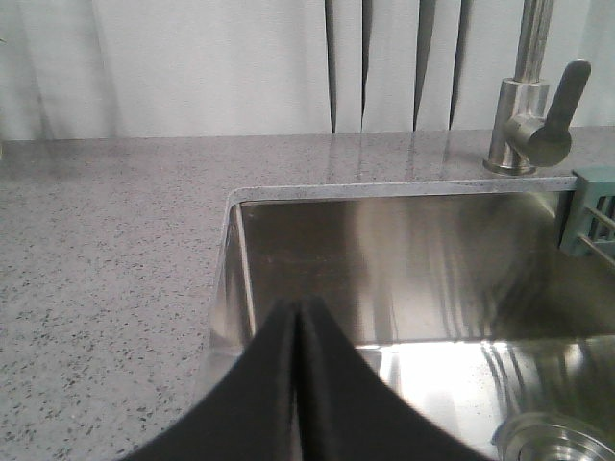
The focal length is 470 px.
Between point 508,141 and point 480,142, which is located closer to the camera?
point 508,141

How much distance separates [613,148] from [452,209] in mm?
241

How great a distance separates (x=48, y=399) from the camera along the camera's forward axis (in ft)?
0.777

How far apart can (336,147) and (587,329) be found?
36.3 centimetres

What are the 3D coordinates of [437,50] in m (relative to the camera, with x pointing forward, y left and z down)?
(0.594, -0.176, -0.204)

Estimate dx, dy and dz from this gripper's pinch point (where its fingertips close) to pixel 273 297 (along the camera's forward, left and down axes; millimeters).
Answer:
(393, 26, 61)

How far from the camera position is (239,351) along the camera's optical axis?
0.361m

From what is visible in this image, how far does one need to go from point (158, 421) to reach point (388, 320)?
36.2 centimetres

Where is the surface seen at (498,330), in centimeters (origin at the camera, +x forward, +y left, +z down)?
(55.5, -23.4, 13.7)

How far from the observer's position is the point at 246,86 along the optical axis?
613mm

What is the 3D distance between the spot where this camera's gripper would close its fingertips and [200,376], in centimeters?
14.8

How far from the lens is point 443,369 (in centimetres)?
52.1

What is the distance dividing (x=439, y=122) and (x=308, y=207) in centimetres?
26.7

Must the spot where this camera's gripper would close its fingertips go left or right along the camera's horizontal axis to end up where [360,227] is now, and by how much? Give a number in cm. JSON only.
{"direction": "right", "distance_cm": 6.6}

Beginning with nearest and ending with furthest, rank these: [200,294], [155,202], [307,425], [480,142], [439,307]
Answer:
[307,425]
[200,294]
[155,202]
[439,307]
[480,142]

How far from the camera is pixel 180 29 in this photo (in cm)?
57.8

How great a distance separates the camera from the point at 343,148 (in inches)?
23.01

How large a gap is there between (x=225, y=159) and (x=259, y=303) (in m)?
0.172

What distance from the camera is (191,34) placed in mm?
582

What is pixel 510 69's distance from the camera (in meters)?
0.609

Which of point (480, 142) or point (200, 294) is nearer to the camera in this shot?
point (200, 294)

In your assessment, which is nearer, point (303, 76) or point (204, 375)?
point (204, 375)

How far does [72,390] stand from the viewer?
9.52 inches

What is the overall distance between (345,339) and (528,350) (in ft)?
1.747

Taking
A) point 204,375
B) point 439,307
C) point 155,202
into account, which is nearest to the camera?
point 204,375

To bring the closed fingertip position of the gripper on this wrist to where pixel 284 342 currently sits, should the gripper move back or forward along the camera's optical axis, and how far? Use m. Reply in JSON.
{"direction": "back", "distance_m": 0.029}

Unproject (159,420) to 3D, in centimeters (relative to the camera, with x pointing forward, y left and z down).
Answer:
(22.5, 6.5, 9.8)
